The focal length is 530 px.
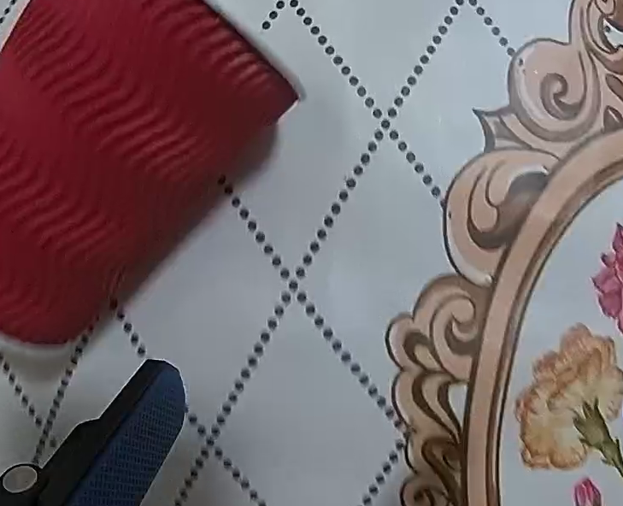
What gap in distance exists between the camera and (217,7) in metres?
0.103

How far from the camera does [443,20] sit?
7.04 inches

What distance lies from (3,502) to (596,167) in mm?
201

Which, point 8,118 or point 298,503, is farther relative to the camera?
point 298,503

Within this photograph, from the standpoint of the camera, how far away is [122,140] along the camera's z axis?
11.4 cm

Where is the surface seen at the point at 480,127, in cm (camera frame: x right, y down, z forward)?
(5.9, -4.4, 17.6)

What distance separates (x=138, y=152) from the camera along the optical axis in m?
0.117

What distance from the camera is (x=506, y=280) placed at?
17.3 centimetres

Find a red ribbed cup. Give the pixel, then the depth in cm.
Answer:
[102,147], 11.3 cm

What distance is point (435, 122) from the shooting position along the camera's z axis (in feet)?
0.580

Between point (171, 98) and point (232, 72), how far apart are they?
1.5 cm

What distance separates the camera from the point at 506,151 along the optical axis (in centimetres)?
17.5

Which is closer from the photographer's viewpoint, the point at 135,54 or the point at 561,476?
the point at 135,54

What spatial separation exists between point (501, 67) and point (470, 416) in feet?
0.417

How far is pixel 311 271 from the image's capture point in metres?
0.177

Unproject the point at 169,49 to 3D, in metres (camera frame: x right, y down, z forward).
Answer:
(-0.032, -0.043, 0.106)

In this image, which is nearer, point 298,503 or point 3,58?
point 3,58

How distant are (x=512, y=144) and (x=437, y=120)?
2.8 centimetres
